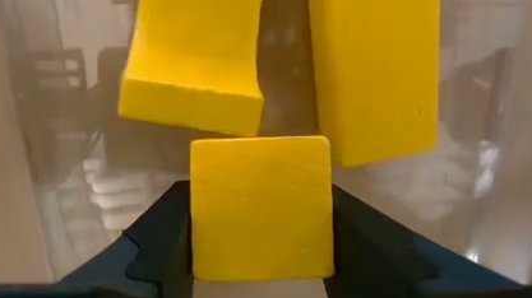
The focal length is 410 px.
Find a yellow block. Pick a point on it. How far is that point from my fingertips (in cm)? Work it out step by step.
Where the fingertips would meet: at (251, 201), depth ≈ 11.0 cm
Yellow block: at (259, 241), depth ≈ 8.7 cm
Ahead = object depth - fingertip depth = 8.7 - 11.0 = -2.3 cm
Right of the fingertips ≈ 0.0 cm
Down from the fingertips ≈ 0.4 cm
Total distance = √(ahead² + right² + down²) = √((-2.3)² + 0.0² + 0.4²) = 2.3 cm
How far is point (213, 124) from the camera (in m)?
0.099
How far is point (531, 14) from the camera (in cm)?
13.4
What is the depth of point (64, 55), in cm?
12.4
